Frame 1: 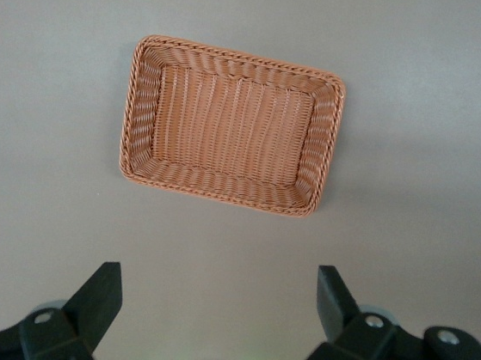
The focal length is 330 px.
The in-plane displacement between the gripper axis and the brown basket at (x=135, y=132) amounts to 17.0 cm to the left and 6.9 cm up.
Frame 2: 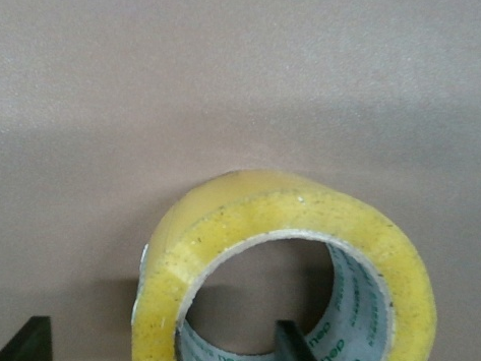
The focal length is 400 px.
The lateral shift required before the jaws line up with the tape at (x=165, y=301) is 0.3 cm to the right.
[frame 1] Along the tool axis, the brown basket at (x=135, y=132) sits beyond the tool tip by 40.9 cm.
